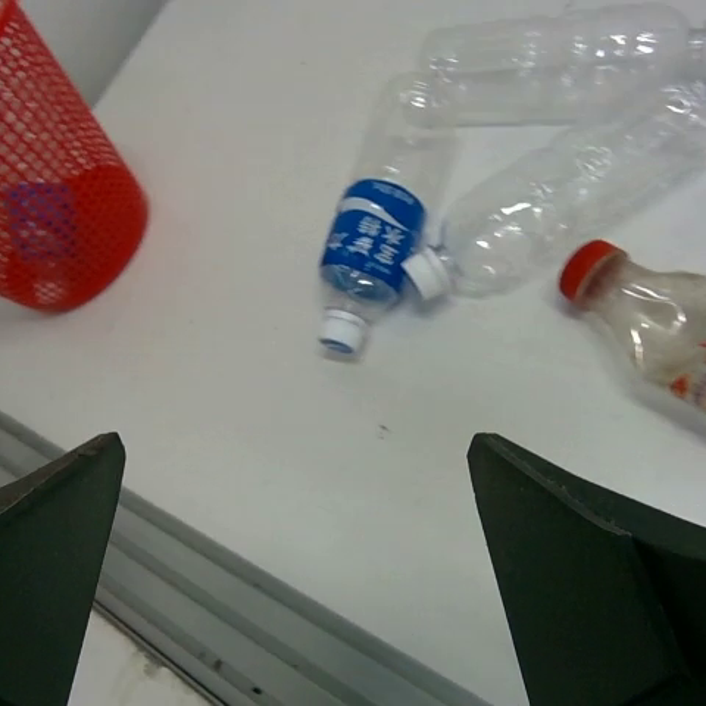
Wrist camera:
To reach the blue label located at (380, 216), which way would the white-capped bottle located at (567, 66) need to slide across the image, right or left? left
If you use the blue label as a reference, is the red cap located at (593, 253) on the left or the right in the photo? right
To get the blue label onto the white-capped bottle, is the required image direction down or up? up
